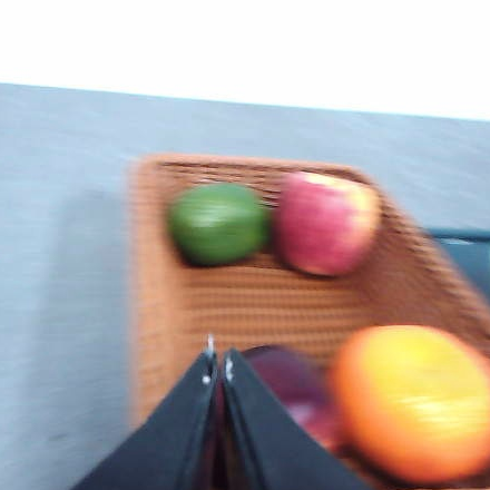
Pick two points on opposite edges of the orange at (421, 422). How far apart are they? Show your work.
Real size ≈ 7.3 cm
Opposite edges: (421, 326), (421, 481)
Size in the image = 481 - 326 = 155 px
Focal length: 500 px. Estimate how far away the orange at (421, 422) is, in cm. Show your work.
Depth = focal length * real size / size in the image = 500 * 7.3 / 155 = 23.5 cm
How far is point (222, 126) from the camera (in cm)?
64.3
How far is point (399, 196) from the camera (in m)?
0.541
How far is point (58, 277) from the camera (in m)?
0.360
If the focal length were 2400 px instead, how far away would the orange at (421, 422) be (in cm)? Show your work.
Depth = focal length * real size / size in the image = 2400 * 7.3 / 155 = 113.0 cm
